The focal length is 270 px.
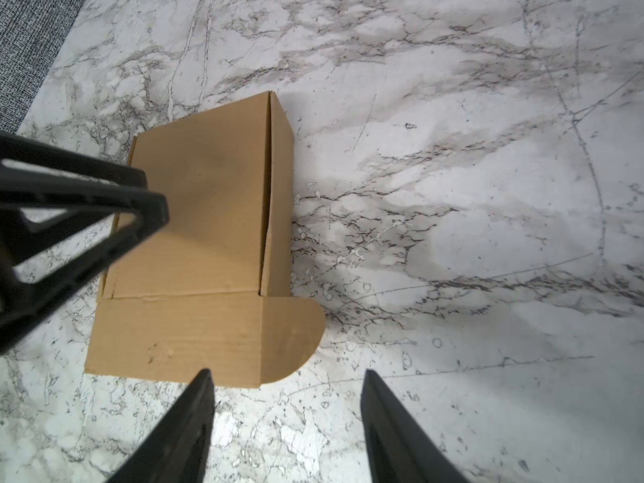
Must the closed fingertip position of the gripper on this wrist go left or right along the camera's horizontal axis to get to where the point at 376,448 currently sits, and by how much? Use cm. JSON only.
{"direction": "right", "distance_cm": 2.9}

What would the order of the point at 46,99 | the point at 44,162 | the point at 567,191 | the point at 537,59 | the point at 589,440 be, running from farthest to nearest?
the point at 46,99 > the point at 537,59 > the point at 567,191 > the point at 589,440 > the point at 44,162

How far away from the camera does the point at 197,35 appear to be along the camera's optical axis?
337 mm

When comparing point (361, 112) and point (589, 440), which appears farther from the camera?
point (361, 112)

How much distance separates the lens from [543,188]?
195mm

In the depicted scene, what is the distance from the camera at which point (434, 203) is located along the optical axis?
0.209 meters

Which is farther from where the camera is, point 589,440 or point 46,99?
point 46,99

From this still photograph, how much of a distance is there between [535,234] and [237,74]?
0.312m

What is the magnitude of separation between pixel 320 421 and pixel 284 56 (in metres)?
0.321

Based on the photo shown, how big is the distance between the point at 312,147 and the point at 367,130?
0.050 m

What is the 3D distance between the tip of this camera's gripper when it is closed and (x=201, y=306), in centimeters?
10.2

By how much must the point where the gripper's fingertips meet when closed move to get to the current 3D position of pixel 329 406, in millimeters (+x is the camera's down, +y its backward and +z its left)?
(59, -97, -17)

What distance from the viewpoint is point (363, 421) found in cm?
9.7

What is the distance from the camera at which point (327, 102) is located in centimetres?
25.5

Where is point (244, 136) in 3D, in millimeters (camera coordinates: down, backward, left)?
(-77, -203, 62)

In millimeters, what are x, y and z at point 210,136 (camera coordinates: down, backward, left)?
(-82, -213, 94)

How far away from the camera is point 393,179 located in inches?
8.69

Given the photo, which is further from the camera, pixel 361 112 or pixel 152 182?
pixel 361 112

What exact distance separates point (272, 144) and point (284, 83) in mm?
116

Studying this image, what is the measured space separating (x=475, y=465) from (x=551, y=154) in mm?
186

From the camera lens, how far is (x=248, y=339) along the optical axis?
0.517ft

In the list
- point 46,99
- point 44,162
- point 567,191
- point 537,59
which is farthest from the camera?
point 46,99

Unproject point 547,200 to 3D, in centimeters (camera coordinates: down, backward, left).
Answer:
(-2.5, -19.3, -14.2)

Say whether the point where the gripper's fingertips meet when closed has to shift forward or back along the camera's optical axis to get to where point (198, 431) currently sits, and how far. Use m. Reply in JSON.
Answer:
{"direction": "back", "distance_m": 0.019}

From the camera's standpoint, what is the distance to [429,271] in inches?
7.82

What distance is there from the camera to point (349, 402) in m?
0.190

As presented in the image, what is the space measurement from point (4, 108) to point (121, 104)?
34.1 cm
